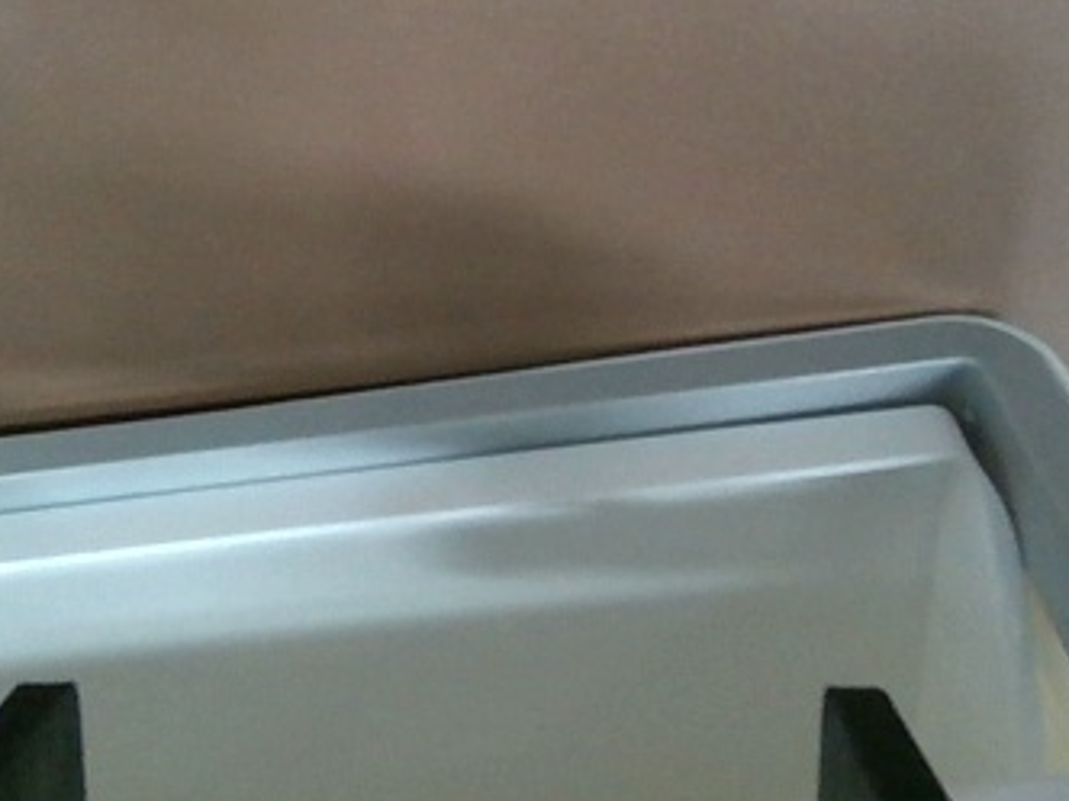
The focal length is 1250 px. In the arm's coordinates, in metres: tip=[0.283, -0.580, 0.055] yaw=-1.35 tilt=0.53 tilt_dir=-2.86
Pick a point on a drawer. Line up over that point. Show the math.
Drawer: at (452, 561)
Spot straight below the gripper: (450, 755)
Gap right in the picture ~ 0.000 m
Gap up in the picture ~ -0.010 m, after correcting for the viewing angle (in raw pixels, the point is above the landing spot)
Picture right, in the arm's axes = (cos(yaw), sin(yaw)) = (cos(-1.35), sin(-1.35)) = (0.219, -0.976)
Picture up, in the arm's axes = (-sin(yaw), cos(yaw)) = (0.976, 0.219)
Move = gap right * picture right + gap up * picture up = 0.000 * (0.219, -0.976) + (-0.010) * (0.976, 0.219) = (-0.010, -0.002) m
New position = tip + move = (0.283, -0.580) + (-0.010, -0.002) = (0.273, -0.582) m
Distance to move = sqrt((-0.010)**2 + (-0.002)**2) = 0.010 m
Already lined up (within 0.02 m)? 0.010 < 0.02, so yes
